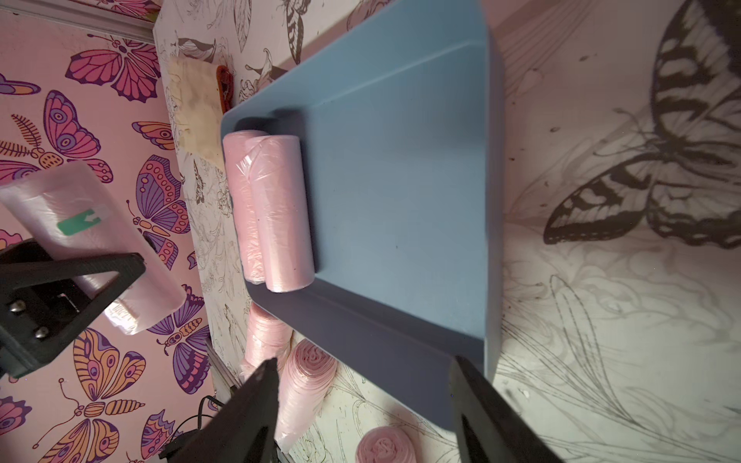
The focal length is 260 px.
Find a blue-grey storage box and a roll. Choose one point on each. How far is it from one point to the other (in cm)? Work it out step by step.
Blue-grey storage box: pixel (389, 105), depth ≈ 16.5 cm
Roll: pixel (63, 205), depth ≈ 15.1 cm
Gap in the image plane ≈ 20.1 cm
Depth gap = 16.5 - 15.1 = 1.4 cm
Distance = √(gap in the image plane² + depth gap²) = √(20.1² + 1.4²) = 20.1 cm
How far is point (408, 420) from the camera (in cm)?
21.0
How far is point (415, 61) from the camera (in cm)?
14.6
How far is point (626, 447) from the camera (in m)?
0.114
